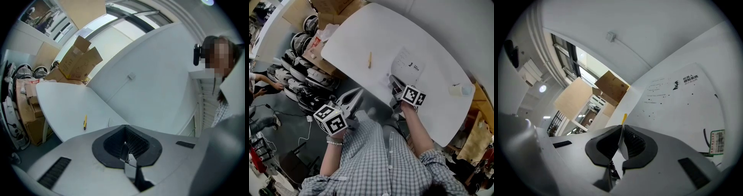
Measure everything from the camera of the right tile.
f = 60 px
1. i need the depth for the surface at (x=602, y=87)
Use centimeters. A rough figure will do.
73 cm.
2. what depth is the surface at (x=606, y=120) at
Use centimeters. A rough figure will do.
140 cm.
3. how much further is the surface at (x=595, y=66) than the surface at (x=605, y=84) from the cam
Use centimeters. A rough figure will do.
56 cm.
4. How far is the surface at (x=576, y=66) located from the surface at (x=606, y=120) (centimeters)? A rough figure will do.
211 cm.
5. Is the camera more than 300 cm away from the surface at (x=576, y=66)? Answer yes or no.
No.
6. Next: the surface at (x=636, y=59) or the surface at (x=575, y=116), which is closer to the camera?
The surface at (x=636, y=59).
7. What's the as-the-crow-flies distance from the surface at (x=595, y=66) to the surface at (x=575, y=116) (centimeters)? A rough figure will do.
132 cm.
8. I need the actual distance from the surface at (x=602, y=87) to the surface at (x=605, y=84), not the on-screen one. Use centimeters. A rough figure will do.
6 cm.
